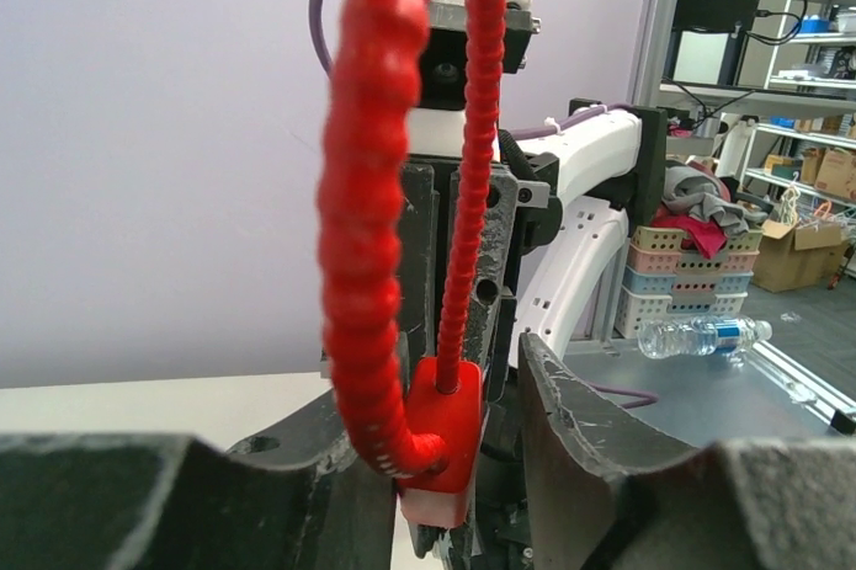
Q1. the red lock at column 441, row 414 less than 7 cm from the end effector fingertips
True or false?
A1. true

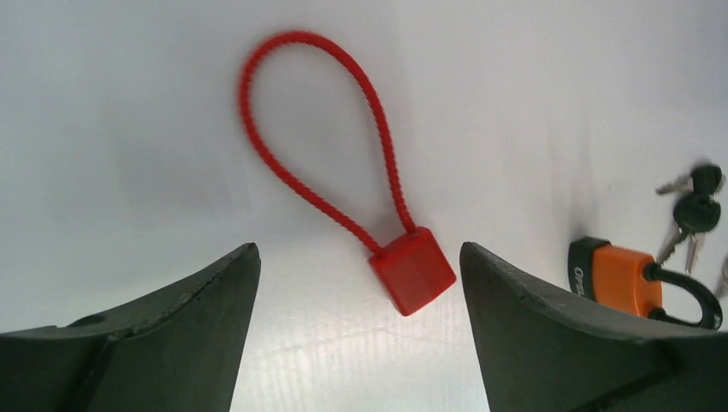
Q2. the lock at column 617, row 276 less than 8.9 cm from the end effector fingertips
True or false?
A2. false

